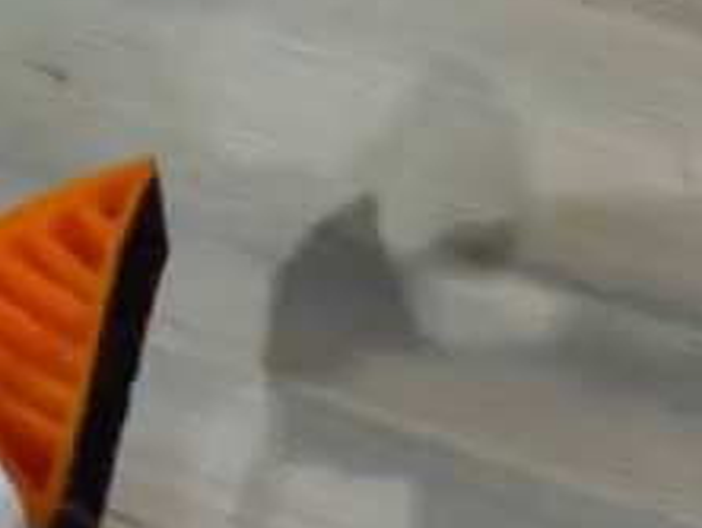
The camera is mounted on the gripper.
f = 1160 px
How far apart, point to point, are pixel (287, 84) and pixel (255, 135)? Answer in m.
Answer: About 0.019 m apart.
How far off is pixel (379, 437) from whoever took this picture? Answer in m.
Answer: Depth: 0.370 m.
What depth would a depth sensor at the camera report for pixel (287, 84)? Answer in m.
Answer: Estimated at 0.367 m.
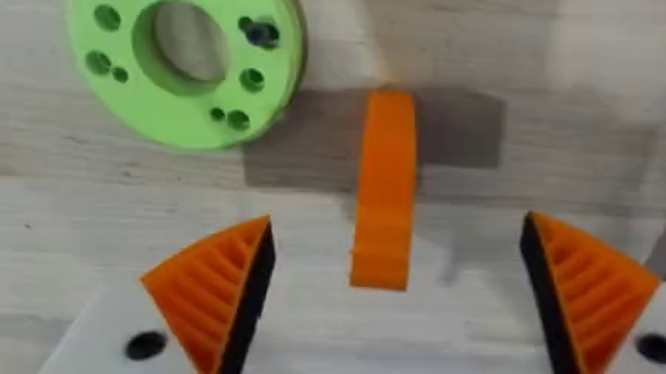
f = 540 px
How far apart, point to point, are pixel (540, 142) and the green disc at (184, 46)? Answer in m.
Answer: About 0.162 m apart.
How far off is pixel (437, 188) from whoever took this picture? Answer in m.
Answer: Depth: 0.259 m.
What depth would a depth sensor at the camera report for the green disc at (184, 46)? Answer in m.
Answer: Estimated at 0.239 m.
